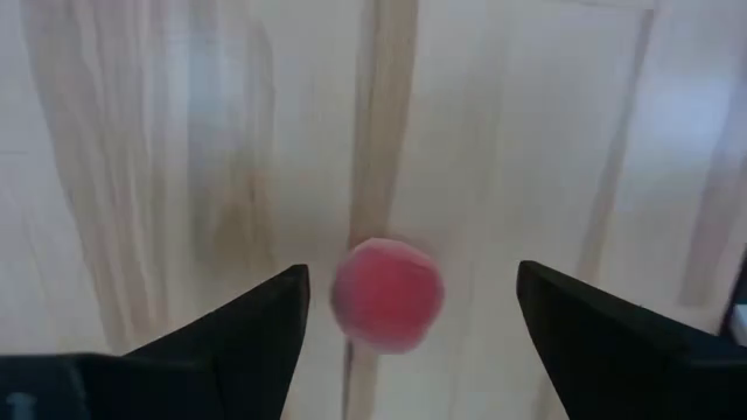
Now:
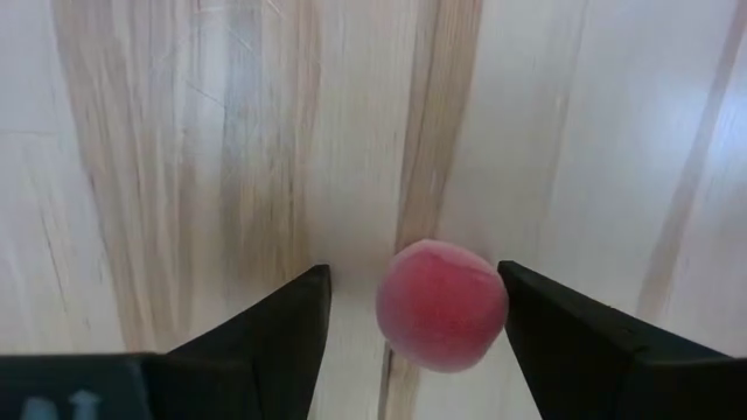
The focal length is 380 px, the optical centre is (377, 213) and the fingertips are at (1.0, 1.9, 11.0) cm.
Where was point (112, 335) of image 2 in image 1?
[95, 331]
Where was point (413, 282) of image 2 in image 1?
[364, 276]
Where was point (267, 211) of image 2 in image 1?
[232, 216]
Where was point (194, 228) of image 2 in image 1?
[166, 231]
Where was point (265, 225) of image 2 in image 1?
[231, 227]
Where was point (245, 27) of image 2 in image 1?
[205, 53]
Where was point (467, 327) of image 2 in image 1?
[410, 313]
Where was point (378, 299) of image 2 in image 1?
[333, 292]
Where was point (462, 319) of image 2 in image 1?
[405, 307]
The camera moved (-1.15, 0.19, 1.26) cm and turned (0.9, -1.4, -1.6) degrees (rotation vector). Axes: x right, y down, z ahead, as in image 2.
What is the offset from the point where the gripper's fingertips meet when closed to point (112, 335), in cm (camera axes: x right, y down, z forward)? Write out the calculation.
Same point in image 1: (95, 331)
Lens distortion: small
Without the rotation = (95, 331) rotated by (-0.9, 1.4, 1.6) degrees = (105, 328)
Parallax in x = 105 - 112 = -7 px, too small to triangulate
Estimated depth: about 11.2 cm
Right of the camera = (x - centre x) * depth / focal length = (112 - 377) * 11.2 / 380 = -7.8 cm
Down from the camera = (y - centre y) * depth / focal length = (335 - 213) * 11.2 / 380 = 3.6 cm
Offset = (right, down, depth) - fingertips = (-7.8, 3.6, 11.2) - (1.0, 1.9, 11.0) = (-8.8, 1.7, 0.2) cm
Is that point where the fingertips would close? no
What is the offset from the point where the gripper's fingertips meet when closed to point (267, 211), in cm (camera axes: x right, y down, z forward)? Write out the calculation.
Same point in image 1: (232, 216)
Lens distortion: small
Without the rotation = (232, 216) rotated by (-0.9, 1.4, 1.6) degrees = (242, 218)
Parallax in x = 242 - 267 = -25 px
Pixels from centre = 242 - 377 = -135 px
Depth = (focal length * move right - pixels from centre * move ahead) / parallax = (380 * (-1.15) - (-135) * 1.26) / (-25) = (-437 - (-170.1)) / (-25) = -266.9 / (-25) = 10.7 cm
Right of the camera = (x - centre x) * depth / focal length = (267 - 377) * 10.7 / 380 = -3.1 cm
Down from the camera = (y - centre y) * depth / focal length = (211 - 213) * 10.7 / 380 = -0.1 cm
Offset = (right, down, depth) - fingertips = (-3.1, -0.1, 10.7) - (1.0, 1.9, 11.0) = (-4.1, -2.0, -0.3) cm
Is that point where the fingertips would close? no
